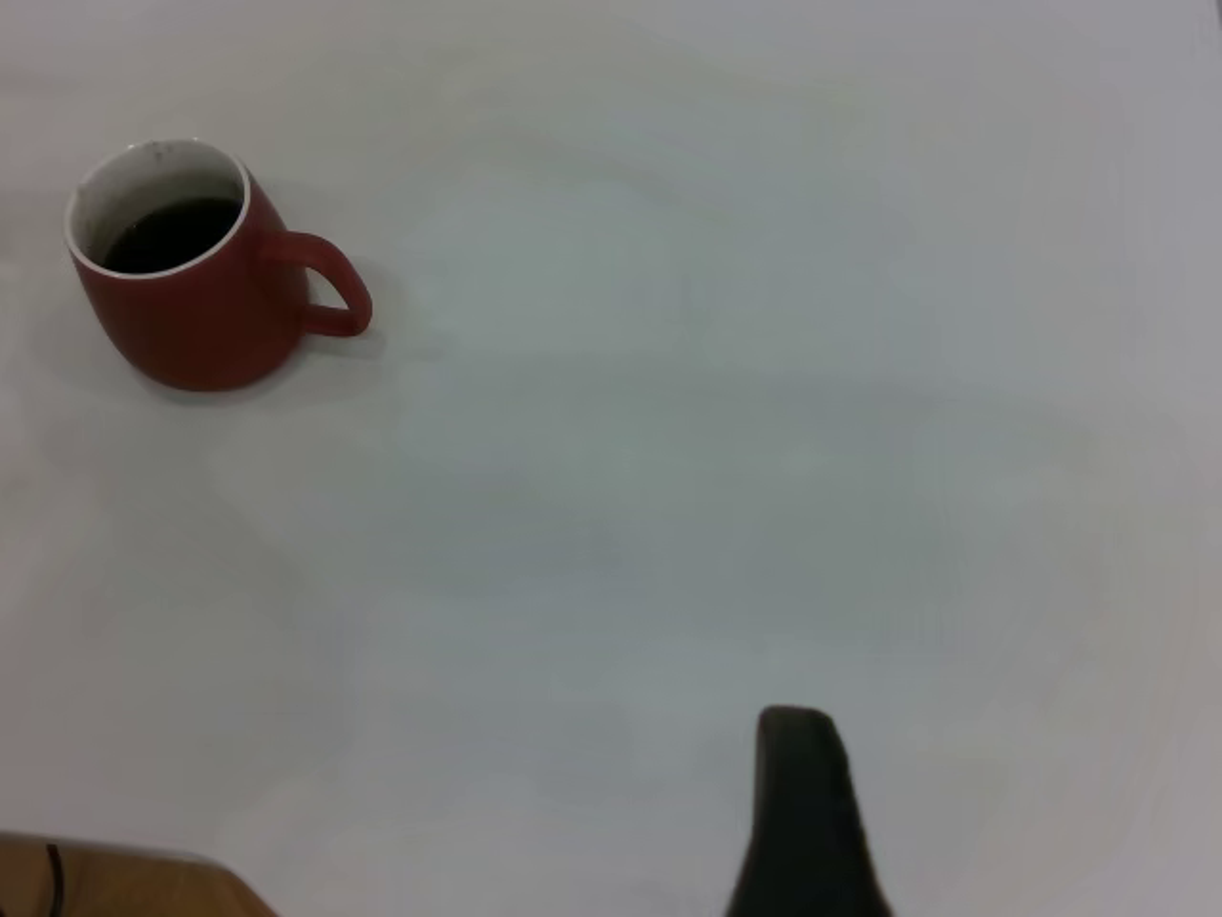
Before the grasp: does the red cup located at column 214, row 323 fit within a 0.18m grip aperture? Yep.
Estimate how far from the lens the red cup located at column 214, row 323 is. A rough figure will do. 0.53m.
